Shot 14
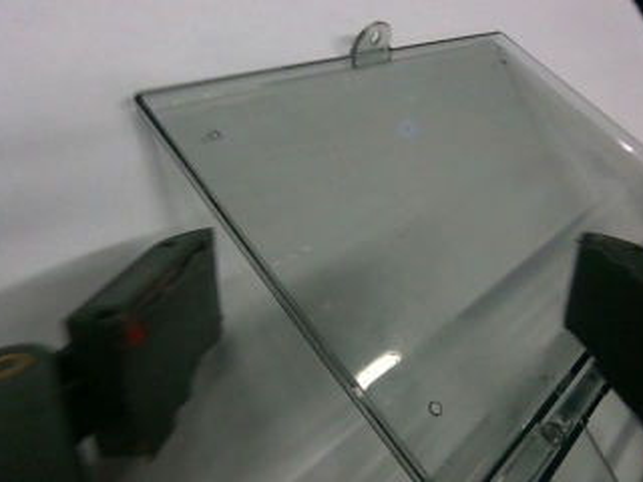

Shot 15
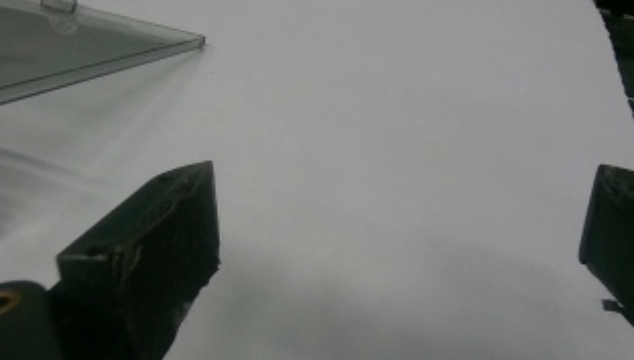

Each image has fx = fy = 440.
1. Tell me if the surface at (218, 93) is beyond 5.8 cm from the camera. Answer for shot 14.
yes
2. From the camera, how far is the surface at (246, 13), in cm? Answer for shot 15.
Roughly 26.8 cm.
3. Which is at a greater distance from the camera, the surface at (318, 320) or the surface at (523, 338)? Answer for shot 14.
Farther: the surface at (523, 338)
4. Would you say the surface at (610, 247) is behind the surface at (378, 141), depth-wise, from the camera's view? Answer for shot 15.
no
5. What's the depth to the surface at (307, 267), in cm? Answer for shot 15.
I'd estimate 14.6 cm.
